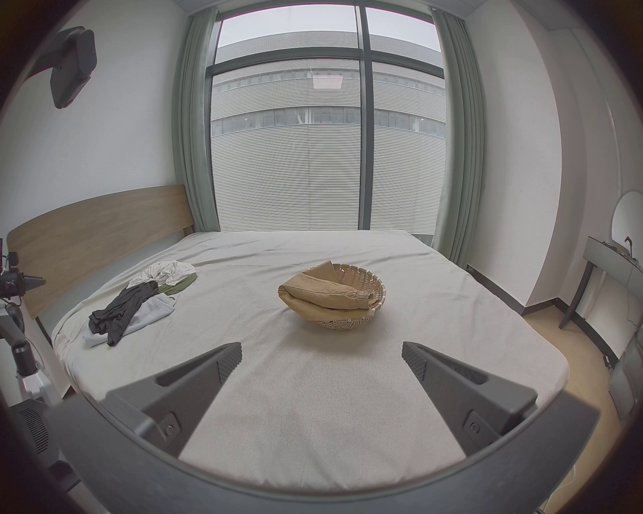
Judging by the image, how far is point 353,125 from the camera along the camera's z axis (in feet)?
4.148

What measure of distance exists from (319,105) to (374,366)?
5.789 ft

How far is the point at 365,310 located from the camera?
39.4cm

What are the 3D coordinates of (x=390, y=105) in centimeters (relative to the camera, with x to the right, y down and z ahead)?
(57.8, -125.6, 109.3)

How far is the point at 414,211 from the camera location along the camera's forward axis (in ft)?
4.603

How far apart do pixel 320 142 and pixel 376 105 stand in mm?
566

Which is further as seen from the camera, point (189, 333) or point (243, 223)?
point (243, 223)

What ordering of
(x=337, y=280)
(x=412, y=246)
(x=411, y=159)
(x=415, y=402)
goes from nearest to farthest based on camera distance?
(x=415, y=402), (x=337, y=280), (x=412, y=246), (x=411, y=159)

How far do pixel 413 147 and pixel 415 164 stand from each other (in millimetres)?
151

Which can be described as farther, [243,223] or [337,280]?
[243,223]

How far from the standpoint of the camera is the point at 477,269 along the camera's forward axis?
4.201 feet

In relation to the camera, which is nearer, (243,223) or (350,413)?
(350,413)

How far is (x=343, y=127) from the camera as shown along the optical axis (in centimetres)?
127.3

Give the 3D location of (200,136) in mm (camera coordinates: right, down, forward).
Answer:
(-1011, -1021, 1092)

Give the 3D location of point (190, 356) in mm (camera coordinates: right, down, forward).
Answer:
(-335, 255, 342)

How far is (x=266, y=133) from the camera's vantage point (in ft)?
4.178

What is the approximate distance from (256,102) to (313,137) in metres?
0.631

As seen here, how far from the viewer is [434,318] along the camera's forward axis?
0.456 m

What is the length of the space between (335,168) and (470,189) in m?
1.214

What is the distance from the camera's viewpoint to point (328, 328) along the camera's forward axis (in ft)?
1.405

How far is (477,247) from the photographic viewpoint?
1269 millimetres

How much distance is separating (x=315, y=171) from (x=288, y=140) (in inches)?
14.32

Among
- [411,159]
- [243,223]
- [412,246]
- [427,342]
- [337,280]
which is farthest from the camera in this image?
[243,223]
